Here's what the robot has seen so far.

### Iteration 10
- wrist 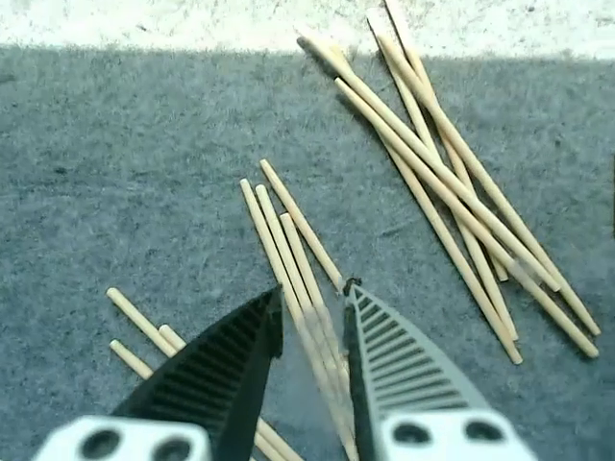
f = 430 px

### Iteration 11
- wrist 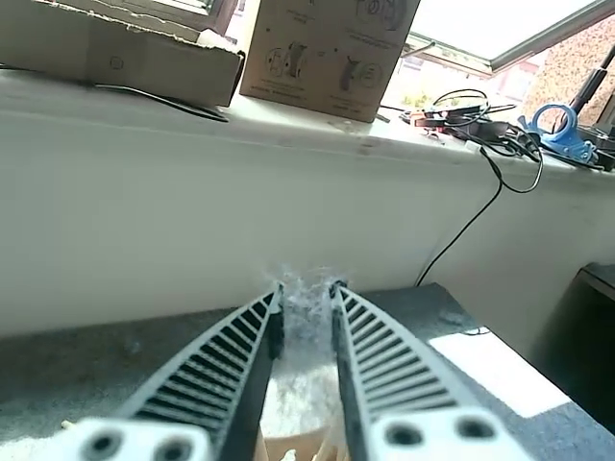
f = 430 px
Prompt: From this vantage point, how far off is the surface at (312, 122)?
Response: About 19.9 inches

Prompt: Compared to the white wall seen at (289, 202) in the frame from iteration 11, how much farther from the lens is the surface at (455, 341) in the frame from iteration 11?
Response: About 5.3 inches

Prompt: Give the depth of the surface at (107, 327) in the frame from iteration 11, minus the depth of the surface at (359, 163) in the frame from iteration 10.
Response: 10.8 inches

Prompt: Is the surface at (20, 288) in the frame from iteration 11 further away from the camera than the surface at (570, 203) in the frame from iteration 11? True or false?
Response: False

